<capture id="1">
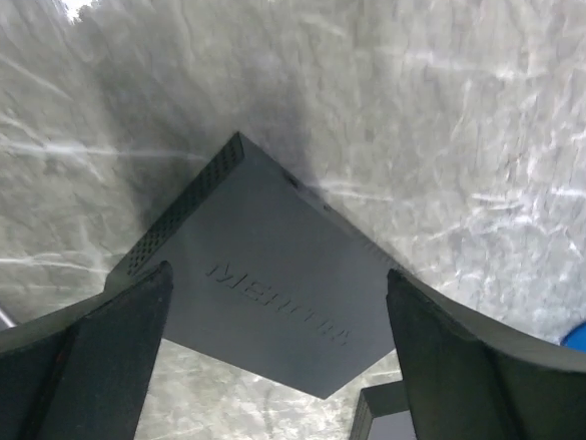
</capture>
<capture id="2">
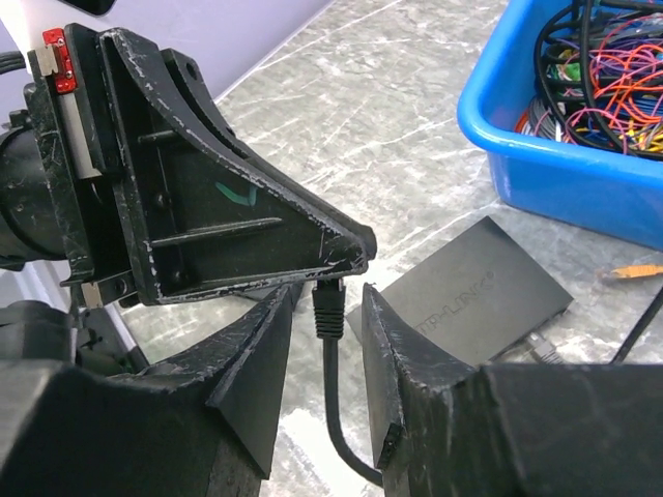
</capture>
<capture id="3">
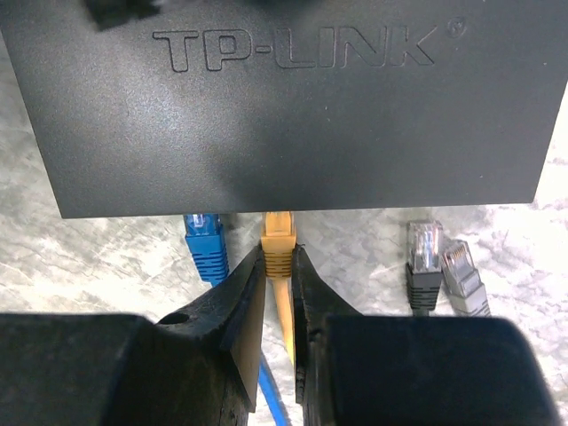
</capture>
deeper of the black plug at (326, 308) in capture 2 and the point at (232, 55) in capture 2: the point at (232, 55) in capture 2
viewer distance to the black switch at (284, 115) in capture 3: 10 centimetres
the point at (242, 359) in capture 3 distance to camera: 8 centimetres
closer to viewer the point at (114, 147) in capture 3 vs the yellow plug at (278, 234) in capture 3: the point at (114, 147) in capture 3
